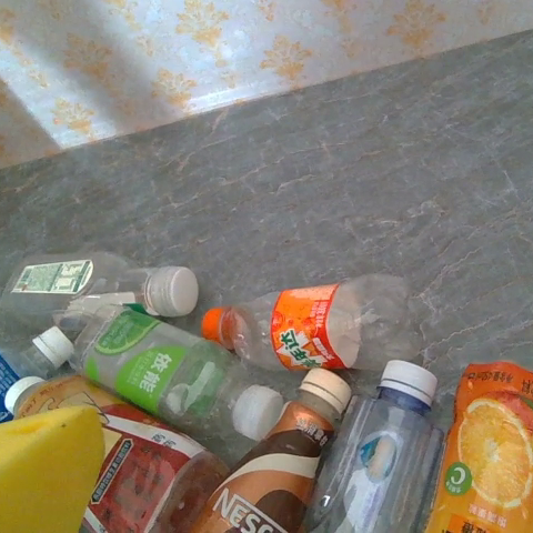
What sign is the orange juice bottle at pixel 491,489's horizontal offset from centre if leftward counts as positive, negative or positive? Negative
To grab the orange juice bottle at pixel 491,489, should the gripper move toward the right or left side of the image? Right
